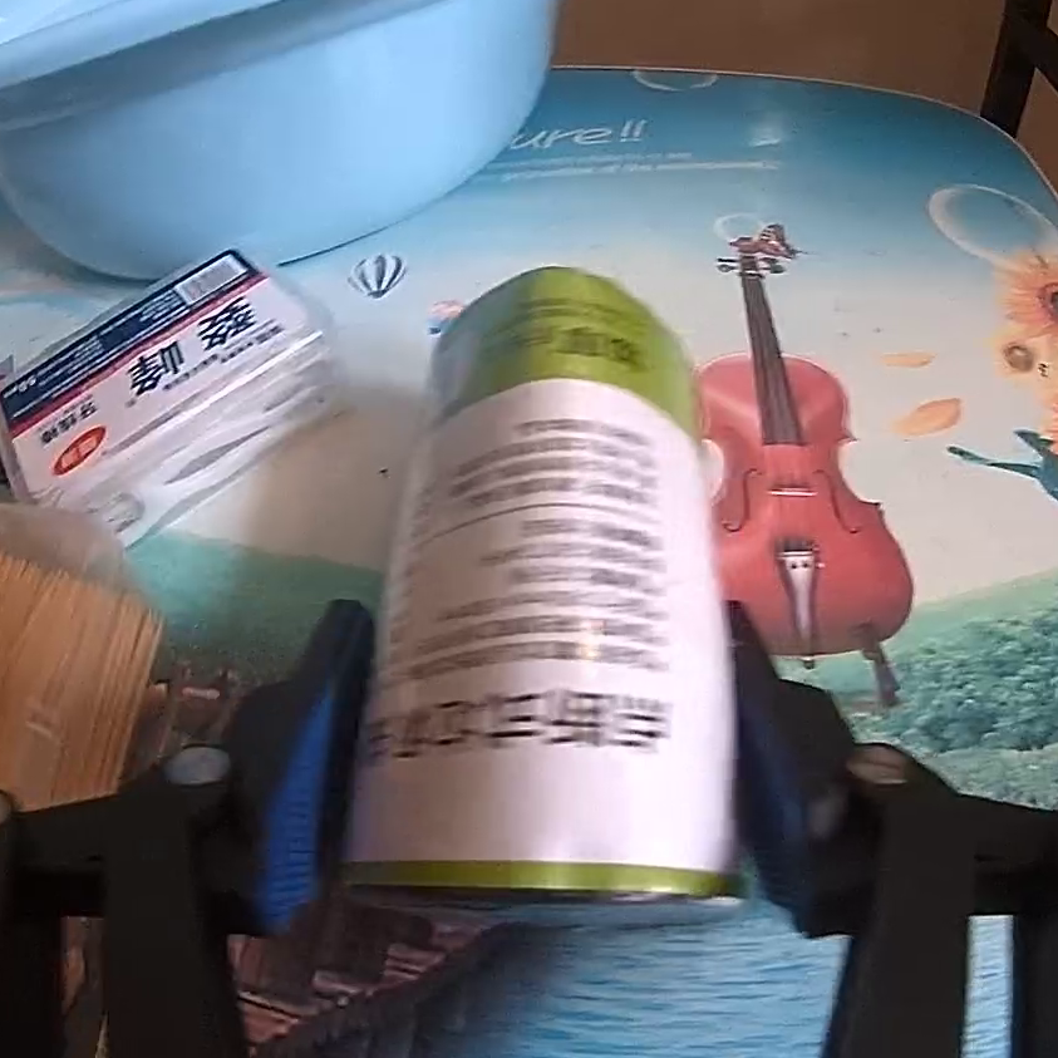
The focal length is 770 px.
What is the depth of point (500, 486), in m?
0.098
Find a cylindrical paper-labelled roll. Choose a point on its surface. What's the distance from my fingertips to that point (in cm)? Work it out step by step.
Where the fingertips would meet: at (540, 628), depth ≈ 12.9 cm
Cylindrical paper-labelled roll: at (557, 585), depth ≈ 8.7 cm
Ahead = object depth - fingertip depth = 8.7 - 12.9 = -4.2 cm
Right of the fingertips ≈ 0.2 cm
Down from the fingertips ≈ -1.7 cm
Distance = √(ahead² + right² + down²) = √((-4.2)² + 0.2² + (-1.7)²) = 4.5 cm
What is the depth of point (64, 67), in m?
0.112
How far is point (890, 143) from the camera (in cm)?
24.8
